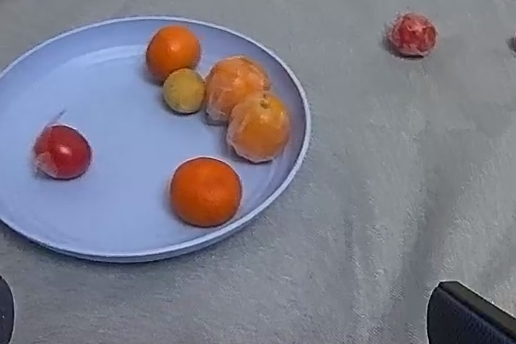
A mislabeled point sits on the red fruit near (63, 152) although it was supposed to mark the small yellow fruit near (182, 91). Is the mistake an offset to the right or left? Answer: left
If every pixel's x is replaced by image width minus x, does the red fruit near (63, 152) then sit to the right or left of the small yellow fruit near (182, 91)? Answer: right
